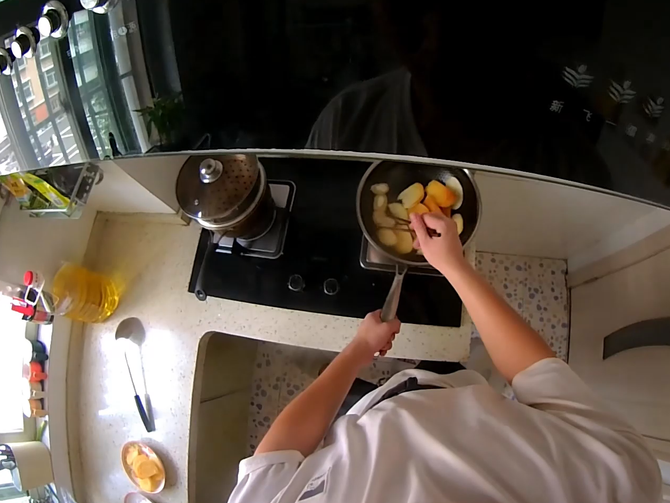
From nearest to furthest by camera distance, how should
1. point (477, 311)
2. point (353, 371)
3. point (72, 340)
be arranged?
point (477, 311) → point (353, 371) → point (72, 340)

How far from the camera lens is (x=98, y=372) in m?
0.859

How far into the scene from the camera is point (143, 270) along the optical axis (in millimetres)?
948

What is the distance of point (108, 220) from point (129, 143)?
43.4 cm

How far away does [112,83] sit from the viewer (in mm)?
1069

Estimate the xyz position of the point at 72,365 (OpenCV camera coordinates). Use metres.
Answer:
(-0.949, 0.413, 0.838)

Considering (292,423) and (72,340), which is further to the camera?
(72,340)

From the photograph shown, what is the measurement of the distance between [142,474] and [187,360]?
419 mm

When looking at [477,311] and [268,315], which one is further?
[268,315]

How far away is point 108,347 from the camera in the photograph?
33.90 inches

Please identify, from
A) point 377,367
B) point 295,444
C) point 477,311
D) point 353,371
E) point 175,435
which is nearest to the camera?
point 295,444

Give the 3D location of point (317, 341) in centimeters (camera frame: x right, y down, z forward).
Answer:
(-4.4, 23.1, 81.6)

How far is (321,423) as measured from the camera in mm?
480

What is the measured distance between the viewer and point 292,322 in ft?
2.735

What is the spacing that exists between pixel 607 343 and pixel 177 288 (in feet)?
5.990

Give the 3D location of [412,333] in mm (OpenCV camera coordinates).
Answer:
(198, 210, 800)

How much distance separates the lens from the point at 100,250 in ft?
3.231

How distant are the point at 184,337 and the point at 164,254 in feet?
0.931

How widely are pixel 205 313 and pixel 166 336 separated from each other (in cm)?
16.3

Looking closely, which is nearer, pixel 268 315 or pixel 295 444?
pixel 295 444

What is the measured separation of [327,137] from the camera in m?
0.411

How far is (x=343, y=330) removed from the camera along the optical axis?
2.670 ft

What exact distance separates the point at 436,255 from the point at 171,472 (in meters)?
0.964
